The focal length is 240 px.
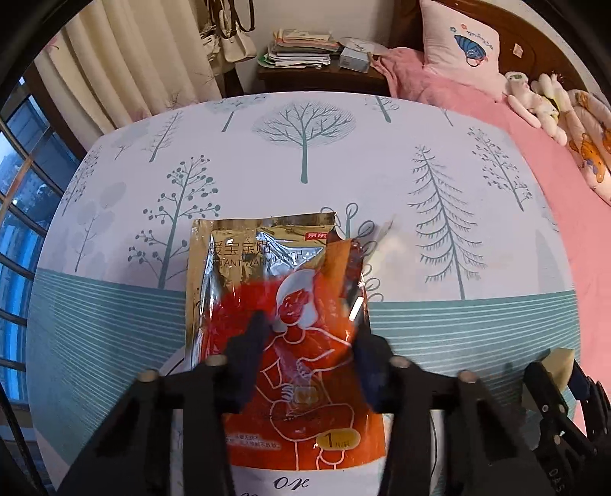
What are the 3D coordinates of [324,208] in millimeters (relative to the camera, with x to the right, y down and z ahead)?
(14, -34, 161)

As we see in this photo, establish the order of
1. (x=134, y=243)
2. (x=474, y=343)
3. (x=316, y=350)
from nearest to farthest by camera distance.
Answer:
(x=316, y=350)
(x=474, y=343)
(x=134, y=243)

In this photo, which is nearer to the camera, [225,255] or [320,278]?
[320,278]

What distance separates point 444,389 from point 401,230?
112 mm

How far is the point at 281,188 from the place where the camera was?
0.17 m

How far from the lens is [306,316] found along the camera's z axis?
0.10 m

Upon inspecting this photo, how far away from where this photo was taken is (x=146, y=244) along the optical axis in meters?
0.16

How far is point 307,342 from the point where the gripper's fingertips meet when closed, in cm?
3.3

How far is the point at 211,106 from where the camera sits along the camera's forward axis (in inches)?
8.97

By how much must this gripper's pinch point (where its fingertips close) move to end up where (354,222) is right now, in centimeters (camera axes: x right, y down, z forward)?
(3.4, -5.9, 2.5)

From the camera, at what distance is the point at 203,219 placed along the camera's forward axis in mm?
152

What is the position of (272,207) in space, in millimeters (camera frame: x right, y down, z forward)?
(-22, -35, 162)

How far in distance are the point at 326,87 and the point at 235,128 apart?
0.65 meters

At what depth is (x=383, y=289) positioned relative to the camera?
136mm

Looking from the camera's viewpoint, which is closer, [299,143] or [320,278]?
[320,278]

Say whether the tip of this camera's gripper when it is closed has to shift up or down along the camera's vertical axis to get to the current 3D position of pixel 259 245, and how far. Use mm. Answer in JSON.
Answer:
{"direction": "up", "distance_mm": 41}

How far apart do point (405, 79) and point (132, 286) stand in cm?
84.1

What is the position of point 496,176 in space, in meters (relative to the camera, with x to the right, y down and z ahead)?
(0.202, -0.086, 0.176)

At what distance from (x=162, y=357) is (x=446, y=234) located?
21.4 centimetres

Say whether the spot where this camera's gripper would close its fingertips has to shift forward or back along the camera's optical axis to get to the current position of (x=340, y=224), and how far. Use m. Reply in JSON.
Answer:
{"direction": "forward", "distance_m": 0.024}

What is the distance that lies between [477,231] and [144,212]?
0.28 metres

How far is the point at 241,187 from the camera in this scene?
0.560ft

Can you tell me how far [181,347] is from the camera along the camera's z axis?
12.6 centimetres

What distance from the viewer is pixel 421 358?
11.9cm

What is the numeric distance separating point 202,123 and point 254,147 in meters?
0.09

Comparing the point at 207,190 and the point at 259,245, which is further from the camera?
the point at 207,190

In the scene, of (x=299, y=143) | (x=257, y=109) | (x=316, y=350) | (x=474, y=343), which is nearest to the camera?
(x=316, y=350)
